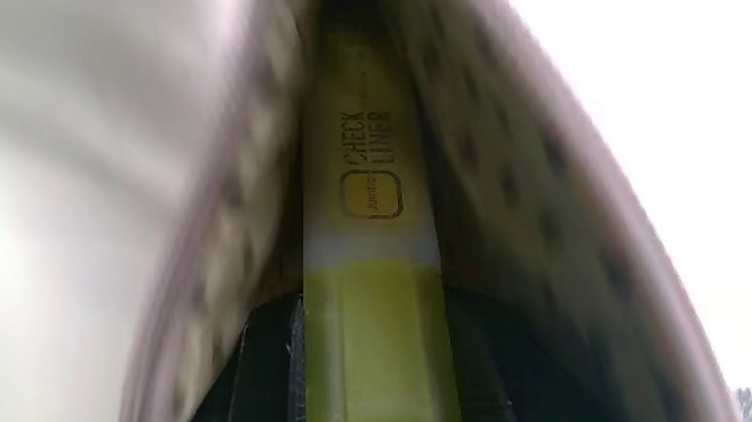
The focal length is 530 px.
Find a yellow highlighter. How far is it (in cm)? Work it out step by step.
Pixel: (367, 294)
Edge pixels: (304, 249), (439, 247)
Apparent size = √((439 − 304)² + (249 − 247)²) = 135 px
Physical size ≈ 2.2 cm
Distance from the camera = focal length × physical size / apparent size = 530 × 2.2 / 135 = 8.6 cm
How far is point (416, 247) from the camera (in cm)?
8.7
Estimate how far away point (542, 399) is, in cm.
6.4
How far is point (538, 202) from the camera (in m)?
0.07
